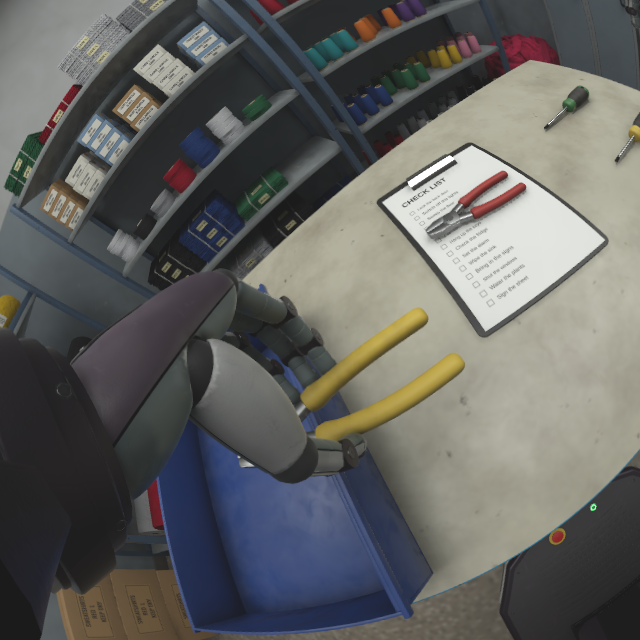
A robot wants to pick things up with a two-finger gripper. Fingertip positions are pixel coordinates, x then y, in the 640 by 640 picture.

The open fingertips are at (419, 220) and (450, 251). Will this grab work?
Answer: No

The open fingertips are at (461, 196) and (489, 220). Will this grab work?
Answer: Yes

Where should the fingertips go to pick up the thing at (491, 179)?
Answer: [[464, 192], [498, 217]]

